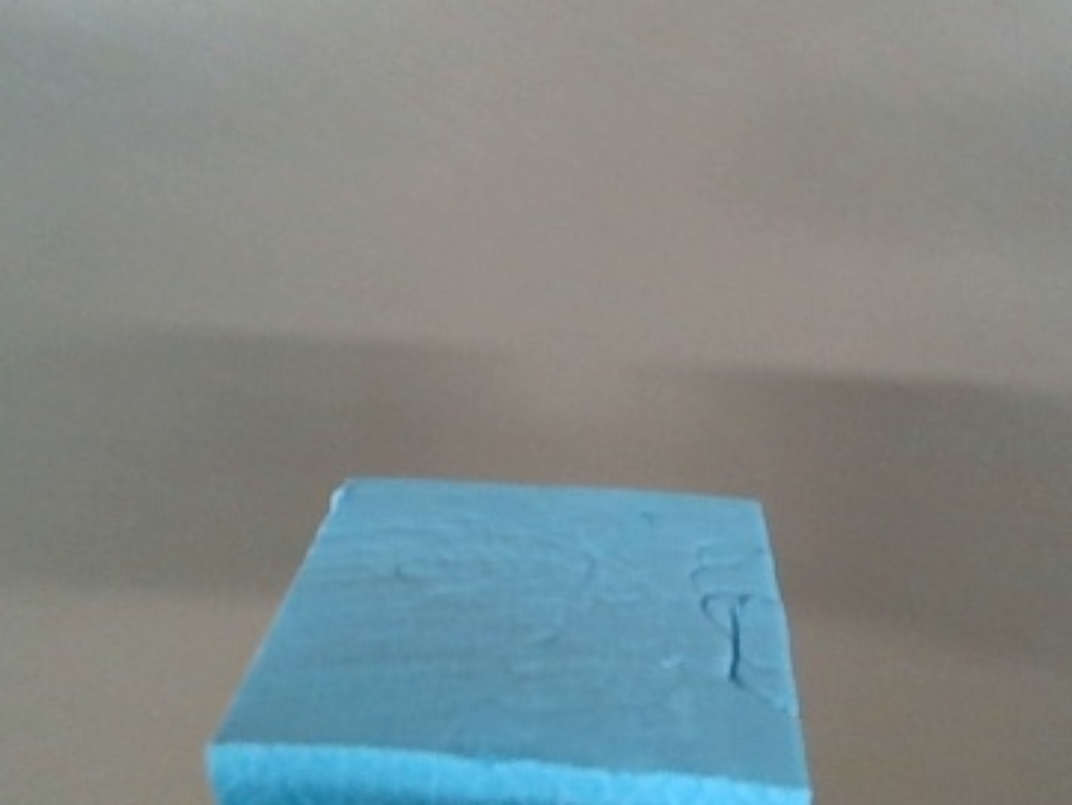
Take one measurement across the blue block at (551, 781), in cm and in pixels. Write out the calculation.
Physical size: about 6.0 cm
Endpoints: (212, 781), (806, 781)
Apparent size = 806 - 212 = 594 px
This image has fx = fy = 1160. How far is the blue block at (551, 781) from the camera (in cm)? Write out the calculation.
Depth = focal length * physical size / apparent size = 1160 * 6.0 / 594 = 11.7 cm
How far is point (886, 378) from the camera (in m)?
0.27
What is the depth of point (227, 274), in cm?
27.9
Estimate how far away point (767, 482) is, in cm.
28.2
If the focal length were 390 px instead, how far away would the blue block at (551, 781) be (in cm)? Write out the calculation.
Depth = focal length * physical size / apparent size = 390 * 6.0 / 594 = 3.9 cm
